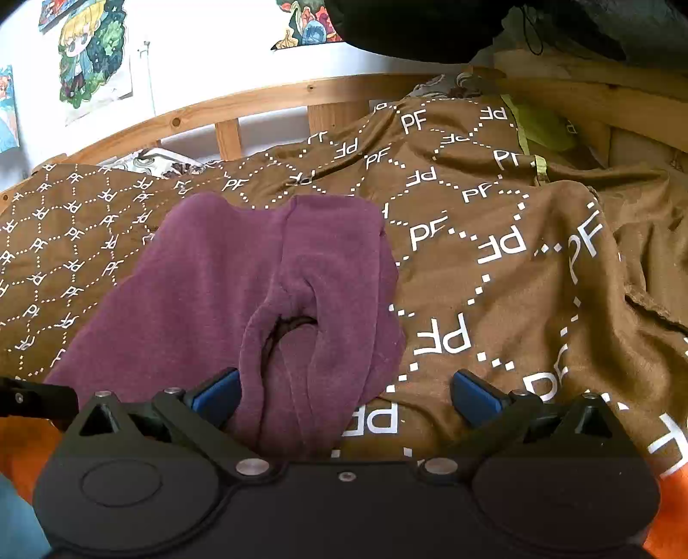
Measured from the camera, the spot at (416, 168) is 326 mm away.
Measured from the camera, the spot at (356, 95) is 528 mm away.
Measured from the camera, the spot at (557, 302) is 140 mm away.
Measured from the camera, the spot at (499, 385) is 139 mm away.
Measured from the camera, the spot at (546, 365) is 131 mm away.
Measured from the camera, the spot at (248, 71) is 535 mm away.
